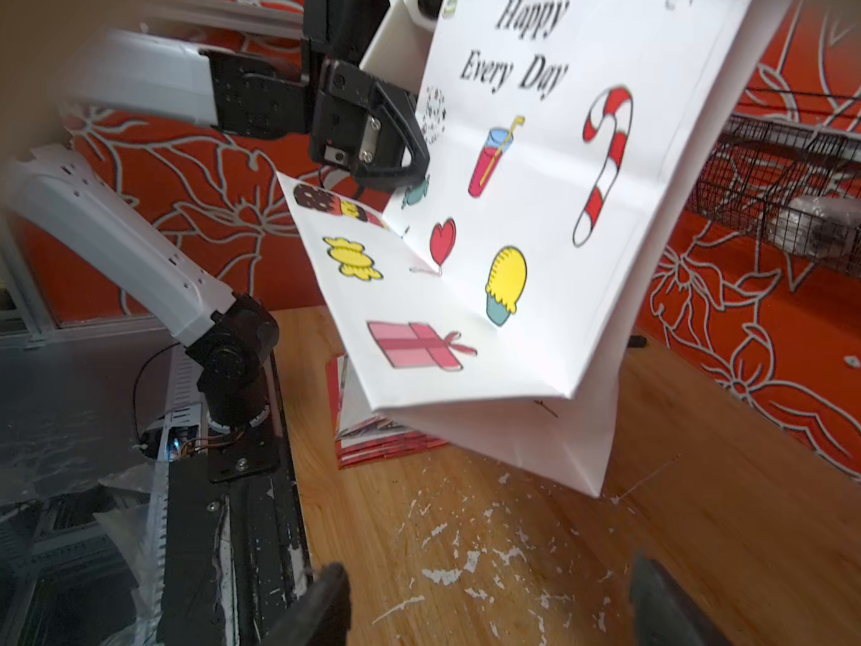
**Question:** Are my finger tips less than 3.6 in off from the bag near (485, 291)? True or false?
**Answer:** false

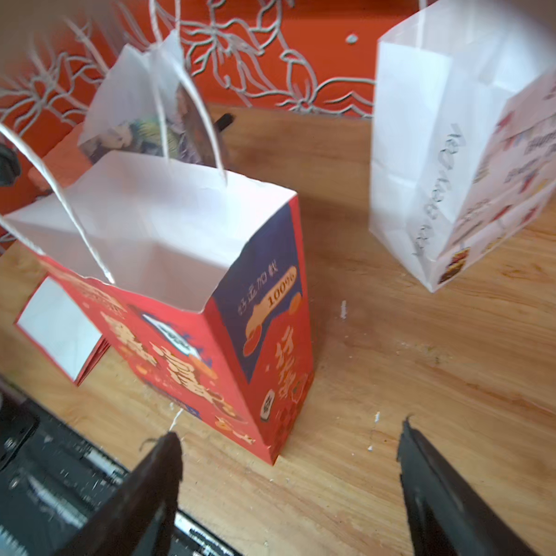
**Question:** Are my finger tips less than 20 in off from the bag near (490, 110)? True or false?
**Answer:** true

